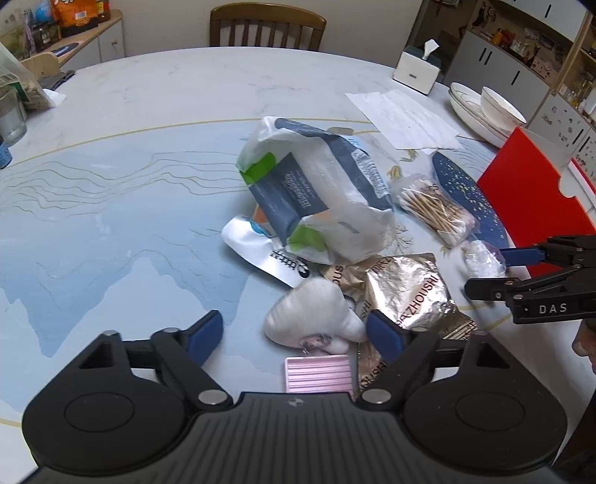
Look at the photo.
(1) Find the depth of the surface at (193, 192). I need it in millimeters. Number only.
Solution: 210
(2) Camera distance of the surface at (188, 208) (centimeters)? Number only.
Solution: 20.0
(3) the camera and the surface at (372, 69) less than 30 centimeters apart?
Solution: Nope
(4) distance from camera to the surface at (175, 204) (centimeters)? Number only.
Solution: 20.0
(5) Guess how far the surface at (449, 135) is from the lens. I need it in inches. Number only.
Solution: 14.7
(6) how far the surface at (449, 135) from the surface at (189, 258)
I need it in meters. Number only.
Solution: 0.423
